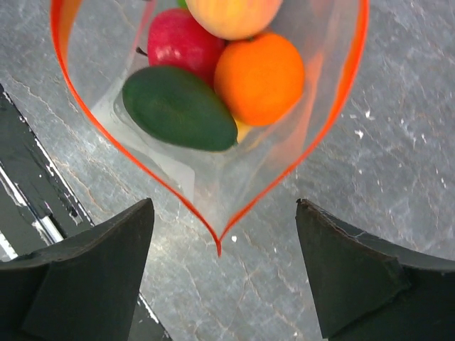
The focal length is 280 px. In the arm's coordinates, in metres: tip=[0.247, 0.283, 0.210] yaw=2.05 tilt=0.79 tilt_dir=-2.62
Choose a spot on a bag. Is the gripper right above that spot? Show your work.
Bag: pixel (218, 185)
Where the gripper would land: (232, 168)
Error right in the image ≈ -0.018 m
Error up in the image ≈ -0.021 m
Image right, in the arm's axes = (cos(yaw), sin(yaw)) = (cos(2.05), sin(2.05)) = (-0.461, 0.887)
Image up, in the arm's axes = (-sin(yaw), cos(yaw)) = (-0.887, -0.461)
Move = error right × image right + error up × image up = -0.018 × (-0.461, 0.887) + (-0.021) × (-0.887, -0.461) = (0.027, -0.006) m
Target = tip + move = (0.247, 0.283) + (0.027, -0.006) = (0.274, 0.277) m
Distance to move = √(0.027² + (-0.006)²) = 0.028 m
Lined up (within 0.02 m)? 0.028 ≥ 0.02, so no
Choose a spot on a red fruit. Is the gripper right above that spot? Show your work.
Red fruit: pixel (179, 42)
Where the gripper would land: (232, 168)
Error right in the image ≈ -0.040 m
Error up in the image ≈ 0.113 m
Image right, in the arm's axes = (cos(yaw), sin(yaw)) = (cos(2.05), sin(2.05)) = (-0.461, 0.887)
Image up, in the arm's axes = (-sin(yaw), cos(yaw)) = (-0.887, -0.461)
Move = error right × image right + error up × image up = -0.040 × (-0.461, 0.887) + 0.113 × (-0.887, -0.461) = (-0.082, -0.088) m
Target = tip + move = (0.247, 0.283) + (-0.082, -0.088) = (0.165, 0.195) m
Distance to move = √((-0.082)² + (-0.088)²) = 0.120 m
Lined up (within 0.02 m)? 0.120 ≥ 0.02, so no
